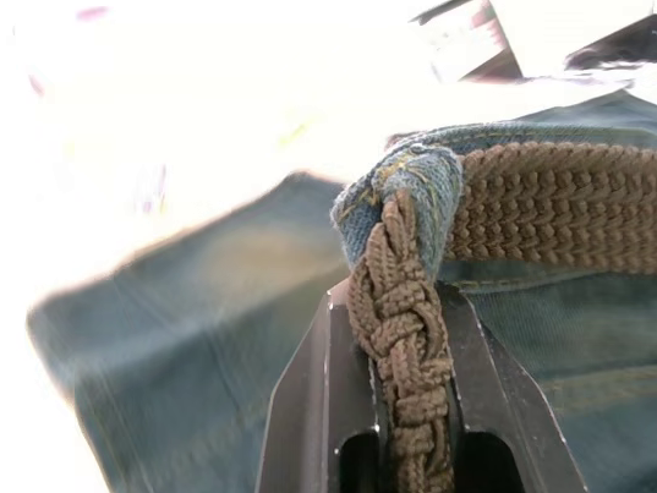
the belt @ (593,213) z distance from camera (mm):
109
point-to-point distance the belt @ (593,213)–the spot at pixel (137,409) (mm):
214
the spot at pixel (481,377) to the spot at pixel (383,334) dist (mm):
14
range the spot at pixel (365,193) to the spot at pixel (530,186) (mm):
41
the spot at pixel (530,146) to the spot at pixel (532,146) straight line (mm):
2
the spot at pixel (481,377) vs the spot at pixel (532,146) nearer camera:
spot at pixel (481,377)
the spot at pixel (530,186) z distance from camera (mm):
102
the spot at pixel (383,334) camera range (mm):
63
